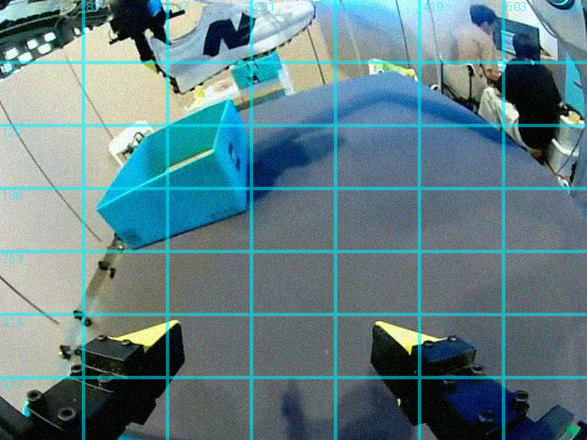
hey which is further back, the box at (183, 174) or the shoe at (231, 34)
the box
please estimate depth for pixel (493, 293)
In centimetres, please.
24.7 centimeters
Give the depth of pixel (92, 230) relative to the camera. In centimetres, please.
170.4 centimeters
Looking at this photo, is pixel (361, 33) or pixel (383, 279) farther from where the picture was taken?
pixel (361, 33)
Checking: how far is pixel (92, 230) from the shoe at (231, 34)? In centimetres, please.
214.1 centimeters
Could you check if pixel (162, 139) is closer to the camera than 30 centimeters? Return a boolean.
false
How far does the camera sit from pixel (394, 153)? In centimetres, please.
50.0 centimeters
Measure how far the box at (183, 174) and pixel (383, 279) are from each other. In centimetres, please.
35.7 centimeters
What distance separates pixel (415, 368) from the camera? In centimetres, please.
7.1 centimeters
